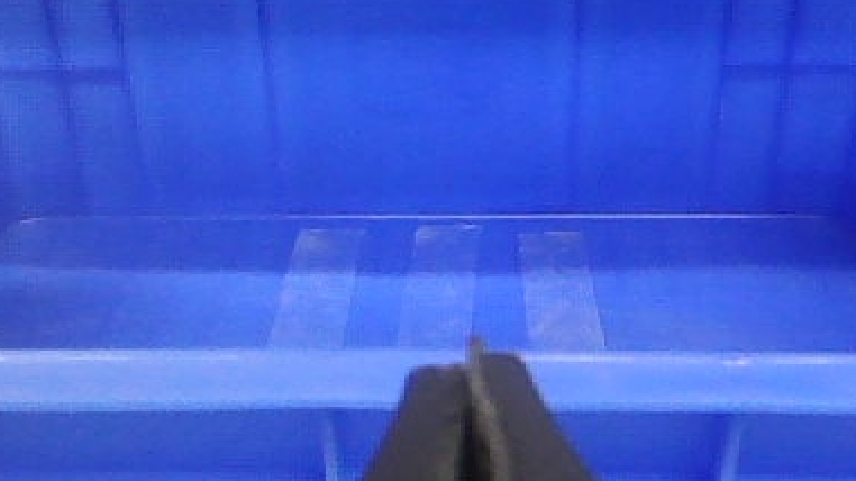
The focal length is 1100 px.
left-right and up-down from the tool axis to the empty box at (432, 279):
left: 9 millimeters, then down: 146 millimeters
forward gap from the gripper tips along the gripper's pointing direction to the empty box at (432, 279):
316 millimeters
